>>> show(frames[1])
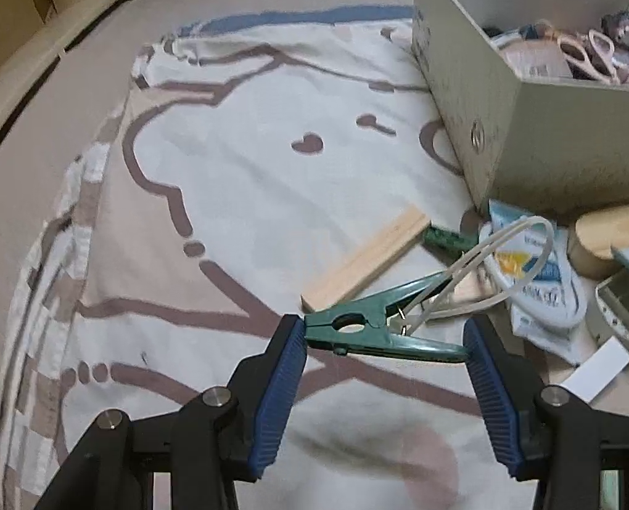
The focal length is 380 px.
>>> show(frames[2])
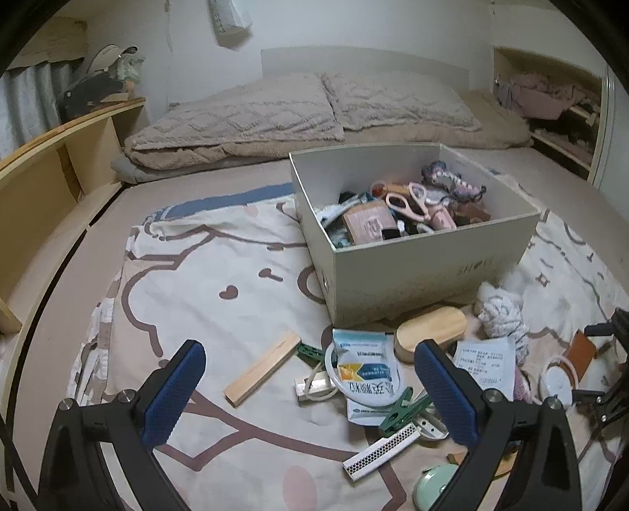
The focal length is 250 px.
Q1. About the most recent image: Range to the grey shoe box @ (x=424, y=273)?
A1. Approximately 23.6 cm.

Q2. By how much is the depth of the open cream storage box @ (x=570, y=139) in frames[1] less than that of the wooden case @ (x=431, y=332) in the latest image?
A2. 4.4 cm.

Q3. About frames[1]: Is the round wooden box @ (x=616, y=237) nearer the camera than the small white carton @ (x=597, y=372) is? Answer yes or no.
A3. No.

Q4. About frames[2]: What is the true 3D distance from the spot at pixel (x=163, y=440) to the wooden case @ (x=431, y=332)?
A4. Approximately 23.7 cm.

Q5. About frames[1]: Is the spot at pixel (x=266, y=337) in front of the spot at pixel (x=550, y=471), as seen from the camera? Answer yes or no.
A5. No.

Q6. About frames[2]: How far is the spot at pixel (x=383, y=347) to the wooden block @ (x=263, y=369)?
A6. Approximately 11.9 cm.

